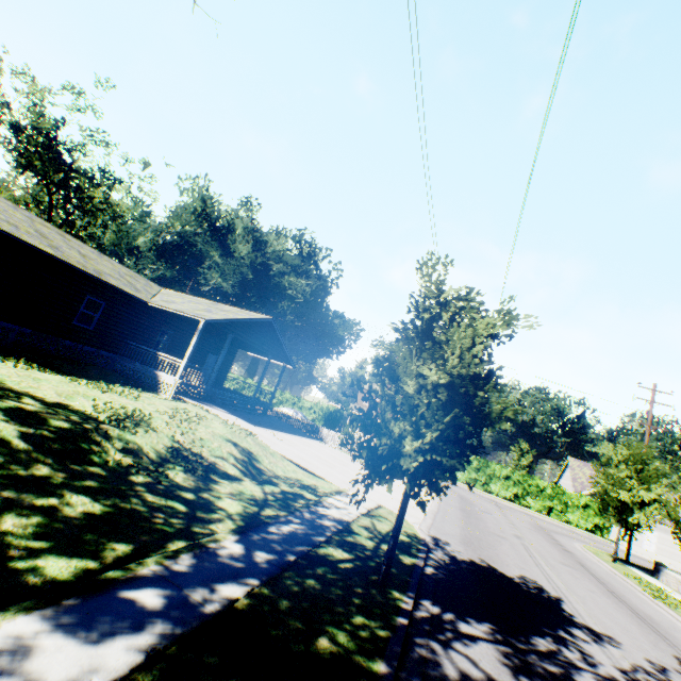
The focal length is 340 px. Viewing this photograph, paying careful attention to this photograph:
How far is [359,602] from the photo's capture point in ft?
18.2

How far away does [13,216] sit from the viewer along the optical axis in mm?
15641

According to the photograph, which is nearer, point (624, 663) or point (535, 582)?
point (624, 663)

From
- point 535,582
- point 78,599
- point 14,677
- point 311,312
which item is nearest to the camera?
point 14,677

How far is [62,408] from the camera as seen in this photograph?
860cm

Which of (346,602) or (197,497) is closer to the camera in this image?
(346,602)

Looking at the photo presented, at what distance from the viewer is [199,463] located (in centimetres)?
954

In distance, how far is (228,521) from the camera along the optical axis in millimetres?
7074

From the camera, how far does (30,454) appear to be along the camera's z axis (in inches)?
245

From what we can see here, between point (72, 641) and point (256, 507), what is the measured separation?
5546 mm

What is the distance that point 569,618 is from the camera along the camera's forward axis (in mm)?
8547

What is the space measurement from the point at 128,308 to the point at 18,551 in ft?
59.7

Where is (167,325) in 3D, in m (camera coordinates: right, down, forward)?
(-11.36, -1.01, 22.38)

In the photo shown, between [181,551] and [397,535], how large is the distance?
3828 millimetres

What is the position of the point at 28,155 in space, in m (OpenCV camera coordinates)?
(-32.56, -19.25, 35.50)

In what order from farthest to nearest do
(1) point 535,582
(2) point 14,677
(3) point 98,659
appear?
(1) point 535,582
(3) point 98,659
(2) point 14,677

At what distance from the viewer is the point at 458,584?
819 centimetres

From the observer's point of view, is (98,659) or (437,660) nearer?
(98,659)

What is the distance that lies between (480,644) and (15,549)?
7.11 meters

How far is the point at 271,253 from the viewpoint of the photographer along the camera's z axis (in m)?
68.1

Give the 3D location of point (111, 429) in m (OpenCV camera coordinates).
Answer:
(-5.72, 2.22, 8.50)

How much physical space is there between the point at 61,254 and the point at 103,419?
35.8 feet

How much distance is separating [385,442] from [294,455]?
10.9m
